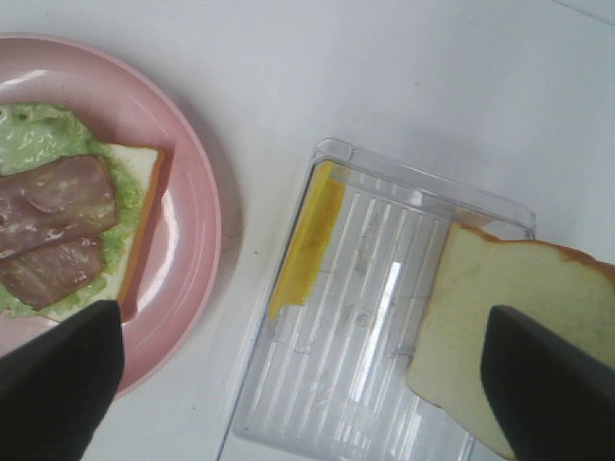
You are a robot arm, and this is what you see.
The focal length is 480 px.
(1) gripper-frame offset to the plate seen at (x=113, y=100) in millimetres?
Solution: Left 109 millimetres, then up 33 millimetres, then forward 188 millimetres
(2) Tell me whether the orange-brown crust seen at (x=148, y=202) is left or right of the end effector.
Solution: Left
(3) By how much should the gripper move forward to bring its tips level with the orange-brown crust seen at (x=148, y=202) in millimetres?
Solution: About 158 millimetres
